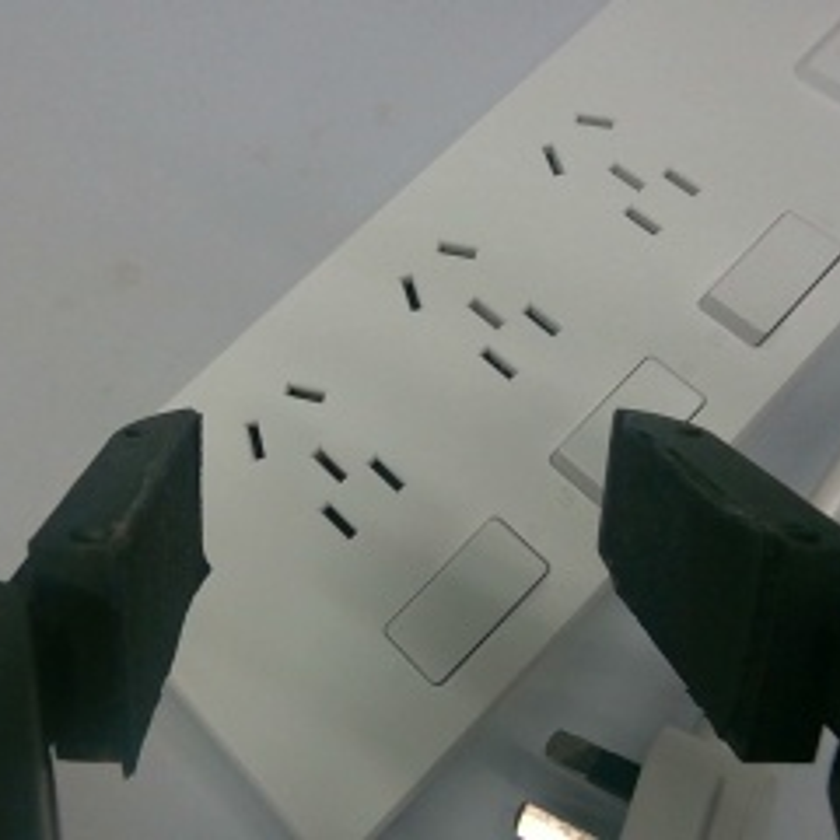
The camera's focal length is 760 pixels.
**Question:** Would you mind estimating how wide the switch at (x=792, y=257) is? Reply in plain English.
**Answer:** The real width of the switch at (x=792, y=257) is roughly 1.3 cm.

